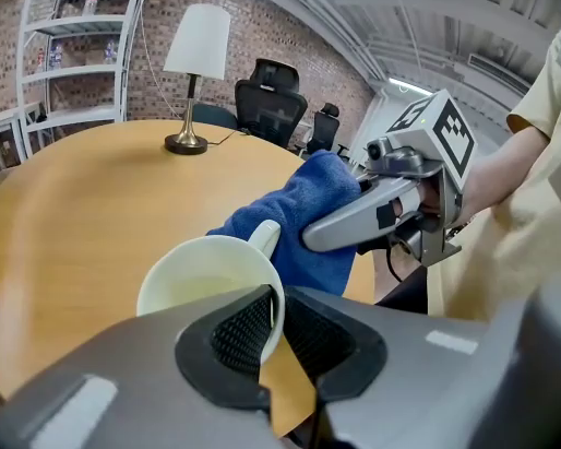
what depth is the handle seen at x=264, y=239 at 131 millimeters
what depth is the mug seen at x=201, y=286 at 127 millimeters
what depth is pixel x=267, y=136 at 1117 millimeters
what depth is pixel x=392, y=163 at 129 millimeters
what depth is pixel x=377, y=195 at 116 millimeters
